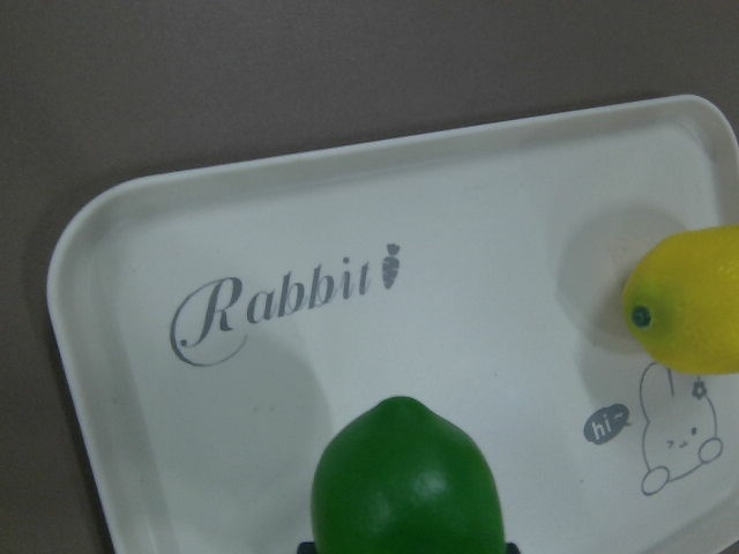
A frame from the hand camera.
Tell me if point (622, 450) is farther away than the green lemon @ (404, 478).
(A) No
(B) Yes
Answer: (B)
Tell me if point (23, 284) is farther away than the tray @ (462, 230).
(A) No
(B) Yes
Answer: (A)
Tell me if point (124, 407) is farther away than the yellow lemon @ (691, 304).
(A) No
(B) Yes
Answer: (A)
